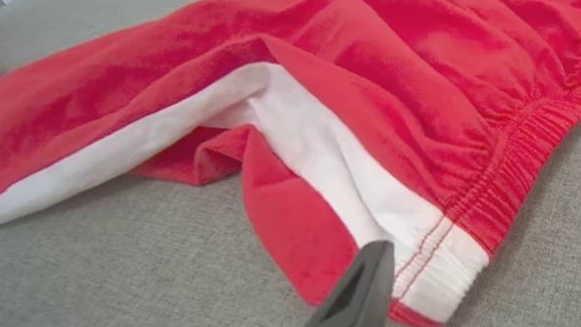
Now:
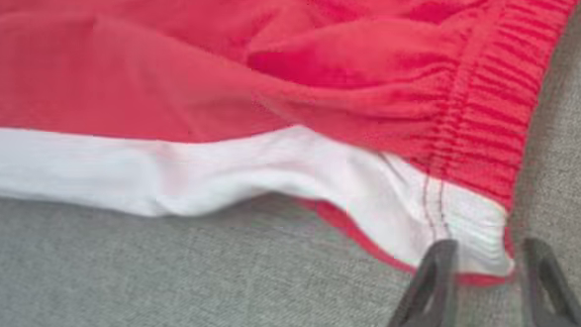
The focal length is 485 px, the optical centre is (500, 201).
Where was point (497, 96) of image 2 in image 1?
moved
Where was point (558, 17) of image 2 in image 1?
moved
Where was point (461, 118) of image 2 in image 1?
moved
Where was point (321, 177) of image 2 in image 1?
moved
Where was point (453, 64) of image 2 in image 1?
moved
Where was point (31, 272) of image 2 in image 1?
out of view
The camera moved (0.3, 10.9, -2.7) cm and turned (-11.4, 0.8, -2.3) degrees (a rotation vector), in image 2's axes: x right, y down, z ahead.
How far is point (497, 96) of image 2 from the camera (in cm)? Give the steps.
In image 1: it moved, so can't triangulate
Depth ~ 11.0 cm
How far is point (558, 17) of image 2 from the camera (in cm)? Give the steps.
In image 1: it moved, so can't triangulate
Depth ~ 12.1 cm
